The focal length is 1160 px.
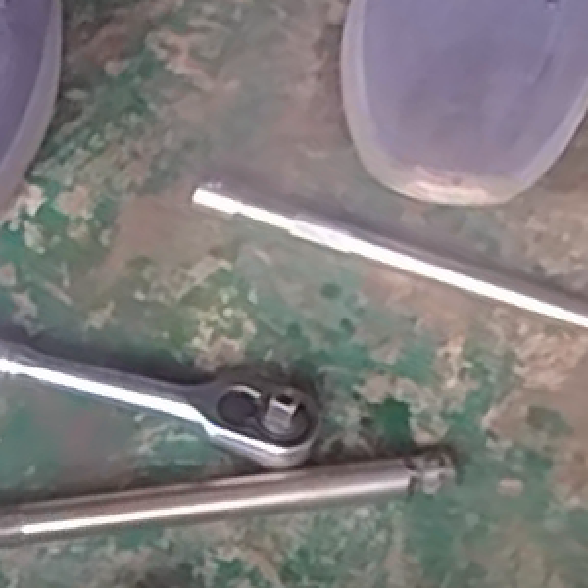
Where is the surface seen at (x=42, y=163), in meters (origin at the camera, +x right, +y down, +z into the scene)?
(-0.103, -0.054, 0.471)

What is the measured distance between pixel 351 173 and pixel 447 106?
5.4 cm

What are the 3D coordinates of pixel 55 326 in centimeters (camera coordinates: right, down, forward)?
(-9.3, 1.2, 44.5)

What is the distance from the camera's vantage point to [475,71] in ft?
1.495

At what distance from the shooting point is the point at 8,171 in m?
0.454

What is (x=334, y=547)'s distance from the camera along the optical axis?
0.424 m

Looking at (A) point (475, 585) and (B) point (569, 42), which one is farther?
(B) point (569, 42)

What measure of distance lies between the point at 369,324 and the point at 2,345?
0.470 feet

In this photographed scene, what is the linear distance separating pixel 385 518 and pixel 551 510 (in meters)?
0.062

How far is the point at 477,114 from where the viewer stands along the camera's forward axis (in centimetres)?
45.3

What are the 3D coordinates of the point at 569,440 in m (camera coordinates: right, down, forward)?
(0.103, 0.056, 0.451)

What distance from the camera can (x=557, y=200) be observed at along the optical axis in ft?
1.616

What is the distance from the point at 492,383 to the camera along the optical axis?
18.04 inches

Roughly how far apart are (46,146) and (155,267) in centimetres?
7.0

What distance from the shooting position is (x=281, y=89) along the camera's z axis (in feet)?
1.645

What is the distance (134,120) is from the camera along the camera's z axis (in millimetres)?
487

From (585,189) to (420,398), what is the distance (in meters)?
0.116

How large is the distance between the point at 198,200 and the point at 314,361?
0.078 metres

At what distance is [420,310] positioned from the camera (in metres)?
0.469
